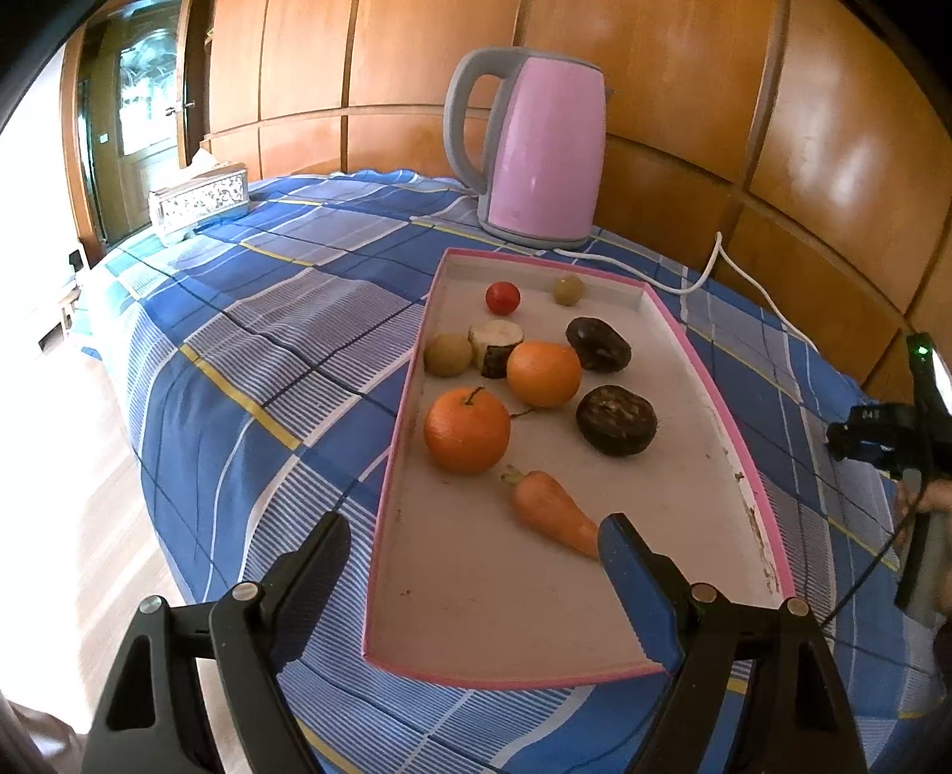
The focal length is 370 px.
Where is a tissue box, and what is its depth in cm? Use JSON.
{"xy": [216, 194], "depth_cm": 39.5}
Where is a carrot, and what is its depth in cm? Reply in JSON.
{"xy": [543, 506], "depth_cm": 14.7}
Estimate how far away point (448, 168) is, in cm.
57.6
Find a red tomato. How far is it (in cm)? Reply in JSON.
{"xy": [504, 296], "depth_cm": 26.3}
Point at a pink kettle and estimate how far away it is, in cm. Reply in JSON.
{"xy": [543, 152], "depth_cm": 31.3}
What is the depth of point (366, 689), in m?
0.125
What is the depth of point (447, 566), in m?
0.143
